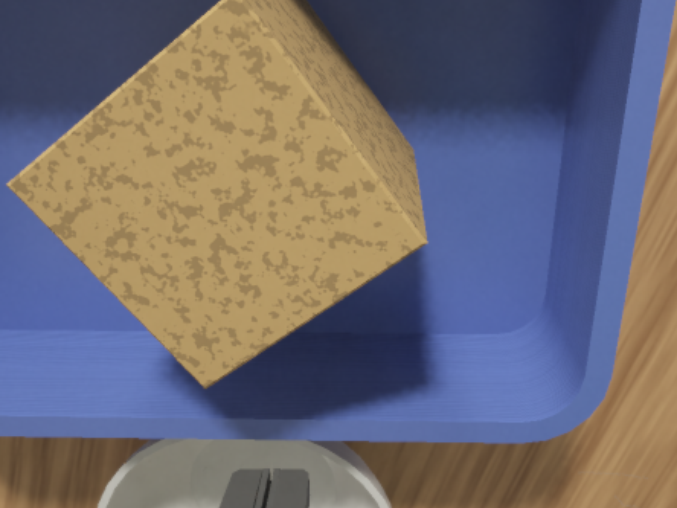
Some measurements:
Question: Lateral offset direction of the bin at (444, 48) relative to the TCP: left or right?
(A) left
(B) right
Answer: B

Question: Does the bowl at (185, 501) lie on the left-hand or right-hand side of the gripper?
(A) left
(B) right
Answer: A

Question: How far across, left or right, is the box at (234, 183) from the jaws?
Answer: 14 millimeters to the left

